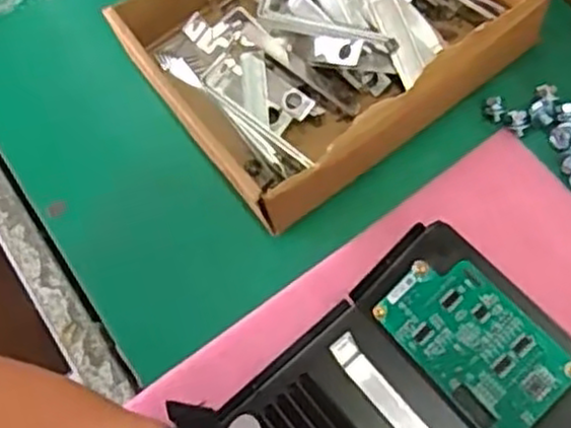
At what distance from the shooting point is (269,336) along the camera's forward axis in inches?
16.65

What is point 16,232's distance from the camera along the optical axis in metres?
0.480

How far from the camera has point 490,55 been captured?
1.397 feet

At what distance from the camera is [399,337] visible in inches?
15.18

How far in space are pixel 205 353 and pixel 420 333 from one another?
0.120 m

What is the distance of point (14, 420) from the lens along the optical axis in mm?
326

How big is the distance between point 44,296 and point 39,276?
0.045 ft

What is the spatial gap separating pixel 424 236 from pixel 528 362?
86mm

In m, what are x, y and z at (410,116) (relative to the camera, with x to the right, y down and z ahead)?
(0.071, -0.056, 0.414)

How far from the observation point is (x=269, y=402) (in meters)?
0.401

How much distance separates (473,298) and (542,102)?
0.143 meters

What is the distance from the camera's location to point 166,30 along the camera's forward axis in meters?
0.499

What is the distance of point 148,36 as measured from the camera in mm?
494

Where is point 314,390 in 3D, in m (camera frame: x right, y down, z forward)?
(0.017, 0.093, 0.401)

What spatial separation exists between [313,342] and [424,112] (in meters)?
0.144

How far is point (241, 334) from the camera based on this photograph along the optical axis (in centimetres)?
42.0

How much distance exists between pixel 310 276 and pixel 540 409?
5.62 inches

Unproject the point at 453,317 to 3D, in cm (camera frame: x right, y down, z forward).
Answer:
(8.6, 5.2, 37.6)
